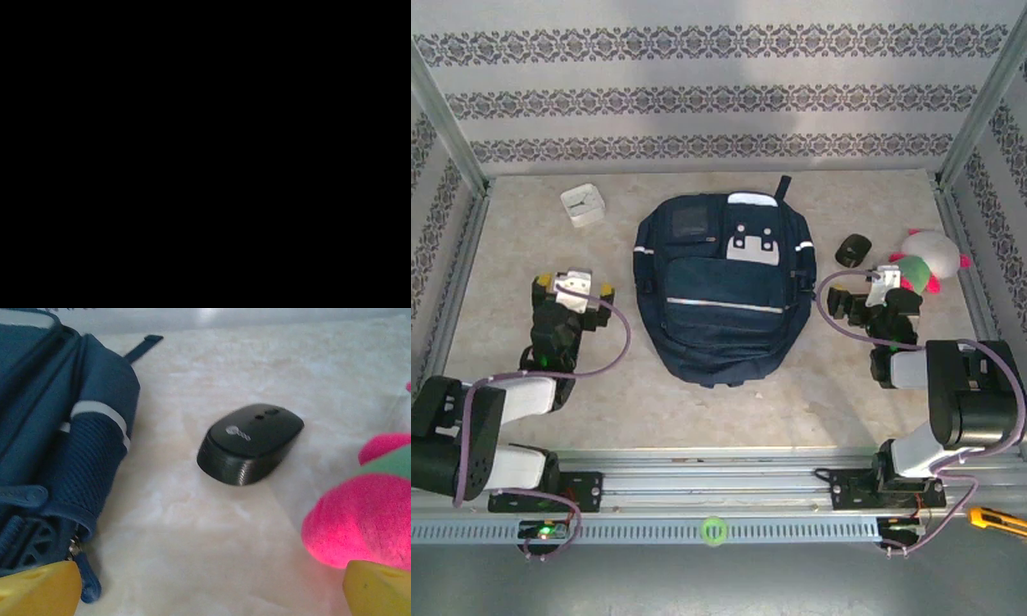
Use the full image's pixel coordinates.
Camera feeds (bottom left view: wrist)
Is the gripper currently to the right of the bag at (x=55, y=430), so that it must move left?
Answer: Yep
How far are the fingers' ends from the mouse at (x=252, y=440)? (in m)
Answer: 0.120 m
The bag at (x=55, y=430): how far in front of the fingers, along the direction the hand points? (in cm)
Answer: 10.7 cm
